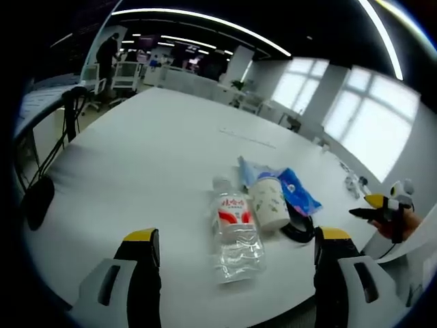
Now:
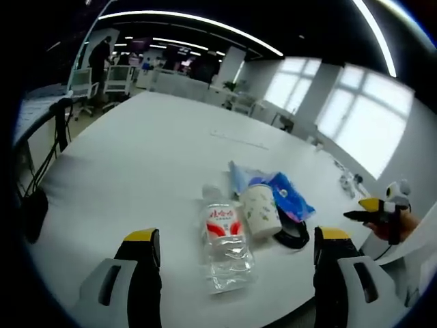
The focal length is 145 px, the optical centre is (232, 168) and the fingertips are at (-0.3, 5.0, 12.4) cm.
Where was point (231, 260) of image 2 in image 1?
[242, 249]
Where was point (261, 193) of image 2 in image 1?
[270, 185]
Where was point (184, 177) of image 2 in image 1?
[194, 169]
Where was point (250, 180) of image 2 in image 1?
[258, 174]
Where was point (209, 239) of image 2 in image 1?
[220, 227]
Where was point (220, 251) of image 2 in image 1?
[231, 239]
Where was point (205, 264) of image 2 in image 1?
[215, 253]
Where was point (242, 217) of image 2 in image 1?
[251, 209]
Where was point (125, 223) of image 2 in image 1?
[133, 214]
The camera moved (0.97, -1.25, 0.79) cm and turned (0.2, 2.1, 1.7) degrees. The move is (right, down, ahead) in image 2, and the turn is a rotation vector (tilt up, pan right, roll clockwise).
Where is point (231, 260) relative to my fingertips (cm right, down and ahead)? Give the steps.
Match in image 1: (242, 249)
Lens distortion: too large to triangulate
Depth by eye ≈ 14.1 cm
Right of the camera ≈ -0.1 cm
Down from the camera ≈ 10.5 cm
From the fingertips = (right, down, depth) − fingertips = (-0.1, 10.5, 14.1) − (-0.3, 5.0, 12.4) = (0.2, 5.5, 1.7) cm
Between the fingers? no
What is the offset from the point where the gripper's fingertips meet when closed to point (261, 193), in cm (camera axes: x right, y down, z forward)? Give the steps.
Match in image 1: (270, 185)
Lens distortion: small
With the camera's turn undone = (270, 185) rotated by (-0.2, -2.1, -1.7) degrees = (265, 184)
Shift in y = 184 − 193 = -9 px, too small to triangulate
Depth by eye ≈ 24.6 cm
Right of the camera ≈ 5.1 cm
Down from the camera ≈ 4.3 cm
From the fingertips = (right, down, depth) − fingertips = (5.1, 4.3, 24.6) − (-0.3, 5.0, 12.4) = (5.4, -0.7, 12.2) cm
Between the fingers? no
